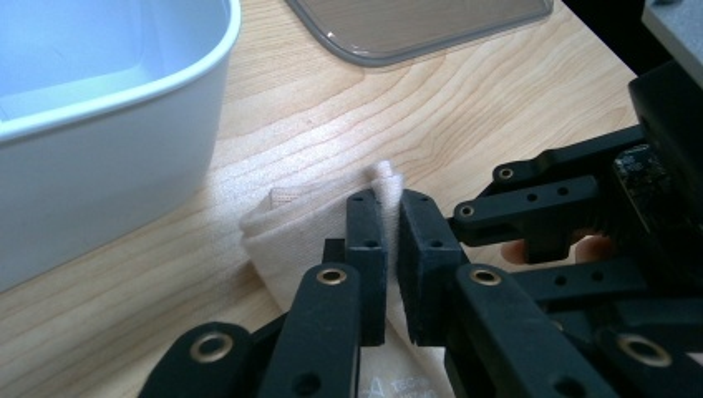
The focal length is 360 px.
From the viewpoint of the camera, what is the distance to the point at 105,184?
0.094 m

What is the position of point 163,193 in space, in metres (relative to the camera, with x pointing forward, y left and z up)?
(0.121, 0.063, 0.002)

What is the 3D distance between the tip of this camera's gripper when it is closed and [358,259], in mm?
41

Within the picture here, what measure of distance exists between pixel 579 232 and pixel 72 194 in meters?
0.163

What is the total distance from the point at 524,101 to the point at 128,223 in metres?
0.276

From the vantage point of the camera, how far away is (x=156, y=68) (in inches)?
5.98

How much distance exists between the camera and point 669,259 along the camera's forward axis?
98 mm

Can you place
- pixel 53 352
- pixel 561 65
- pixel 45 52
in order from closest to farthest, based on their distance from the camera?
pixel 53 352, pixel 45 52, pixel 561 65

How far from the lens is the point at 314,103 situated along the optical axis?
196mm

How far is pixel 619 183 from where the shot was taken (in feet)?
0.381

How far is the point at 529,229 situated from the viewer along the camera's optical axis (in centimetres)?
13.5

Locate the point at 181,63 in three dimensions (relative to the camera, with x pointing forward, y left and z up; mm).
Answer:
(136, 65, 52)

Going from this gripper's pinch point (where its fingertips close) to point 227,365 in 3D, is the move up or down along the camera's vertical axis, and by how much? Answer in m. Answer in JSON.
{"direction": "down", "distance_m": 0.017}

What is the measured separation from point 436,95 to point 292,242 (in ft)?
0.580

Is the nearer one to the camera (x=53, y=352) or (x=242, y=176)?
(x=53, y=352)

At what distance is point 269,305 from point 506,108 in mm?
221

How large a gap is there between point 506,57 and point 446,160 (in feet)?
0.488

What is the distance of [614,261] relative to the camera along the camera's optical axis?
0.105m

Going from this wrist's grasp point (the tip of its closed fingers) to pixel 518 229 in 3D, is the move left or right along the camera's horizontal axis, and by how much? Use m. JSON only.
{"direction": "right", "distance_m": 0.053}

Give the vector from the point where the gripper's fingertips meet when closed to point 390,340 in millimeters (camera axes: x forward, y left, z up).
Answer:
(38, -7, -52)

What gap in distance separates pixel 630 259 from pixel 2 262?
0.571 ft

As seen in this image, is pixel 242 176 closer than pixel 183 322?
No

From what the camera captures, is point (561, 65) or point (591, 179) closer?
point (591, 179)

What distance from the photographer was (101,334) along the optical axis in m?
0.116

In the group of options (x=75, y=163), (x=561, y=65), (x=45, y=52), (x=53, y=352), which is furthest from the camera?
(x=561, y=65)

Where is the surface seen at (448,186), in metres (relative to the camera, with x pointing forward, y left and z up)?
(0.206, -0.055, 0.007)

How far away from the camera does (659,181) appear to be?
11.0 cm
